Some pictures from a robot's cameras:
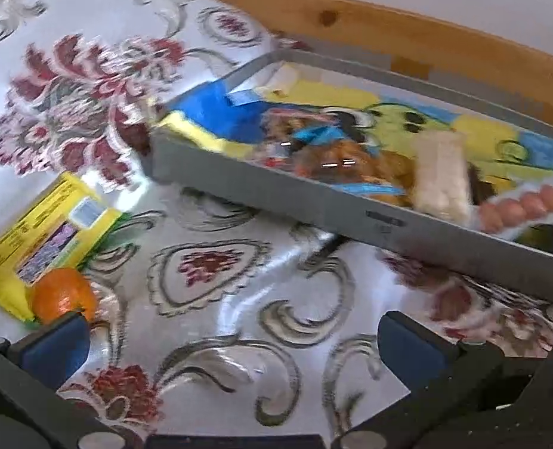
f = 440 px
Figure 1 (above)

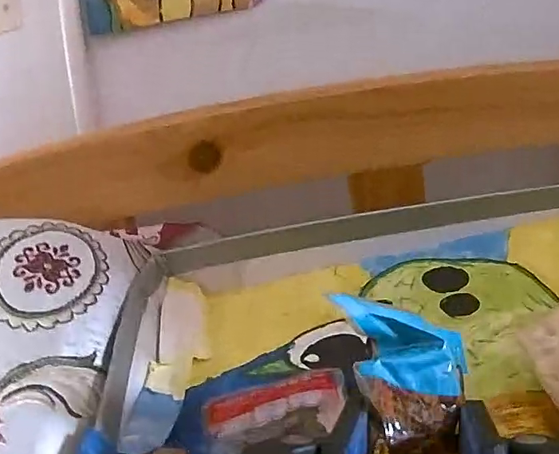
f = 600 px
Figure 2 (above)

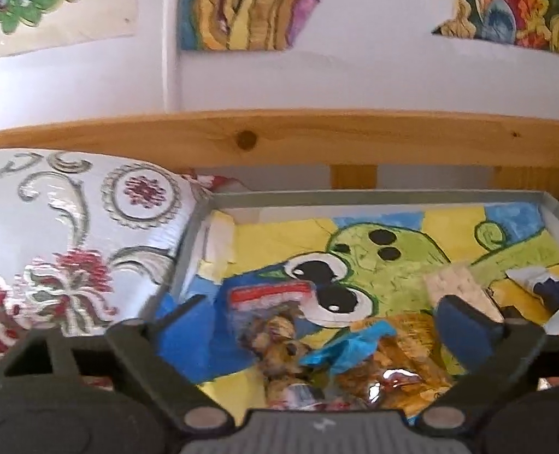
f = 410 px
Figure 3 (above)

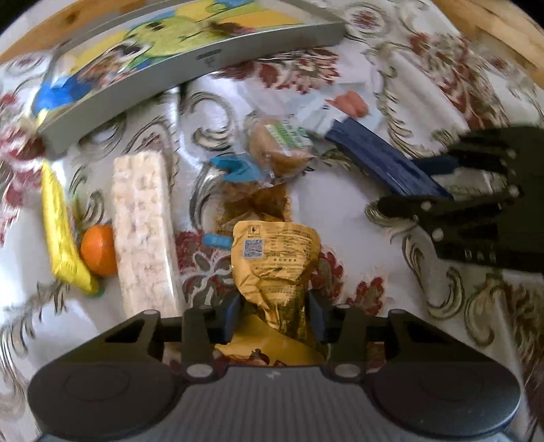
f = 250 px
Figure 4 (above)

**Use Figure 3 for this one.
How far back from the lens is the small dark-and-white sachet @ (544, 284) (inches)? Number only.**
10.7

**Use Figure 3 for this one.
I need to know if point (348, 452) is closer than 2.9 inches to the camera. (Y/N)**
Y

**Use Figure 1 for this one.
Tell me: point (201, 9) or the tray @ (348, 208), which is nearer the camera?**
tray @ (348, 208)

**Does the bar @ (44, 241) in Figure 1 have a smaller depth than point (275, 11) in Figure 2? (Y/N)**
Y

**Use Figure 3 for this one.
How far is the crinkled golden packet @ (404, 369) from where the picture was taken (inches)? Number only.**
8.4

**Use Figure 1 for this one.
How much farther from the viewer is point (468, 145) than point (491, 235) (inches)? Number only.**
6.1

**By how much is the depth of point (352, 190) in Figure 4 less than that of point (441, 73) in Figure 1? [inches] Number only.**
10.2

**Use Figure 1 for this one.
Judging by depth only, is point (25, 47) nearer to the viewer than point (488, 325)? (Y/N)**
N

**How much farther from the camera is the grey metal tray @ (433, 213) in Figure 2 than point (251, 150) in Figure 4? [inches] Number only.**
5.9

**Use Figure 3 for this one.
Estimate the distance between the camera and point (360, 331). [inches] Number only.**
9.8

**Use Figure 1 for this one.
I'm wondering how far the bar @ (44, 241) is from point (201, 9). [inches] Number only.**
11.7

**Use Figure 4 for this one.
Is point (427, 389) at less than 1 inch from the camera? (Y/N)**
N

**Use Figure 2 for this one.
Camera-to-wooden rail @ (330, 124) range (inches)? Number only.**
13.7

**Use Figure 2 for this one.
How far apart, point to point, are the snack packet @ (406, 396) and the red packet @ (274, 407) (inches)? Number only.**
4.8

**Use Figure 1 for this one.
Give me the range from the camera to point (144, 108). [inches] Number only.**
13.2

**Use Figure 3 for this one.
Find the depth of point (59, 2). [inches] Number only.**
15.3

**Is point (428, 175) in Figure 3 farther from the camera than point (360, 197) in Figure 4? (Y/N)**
Y

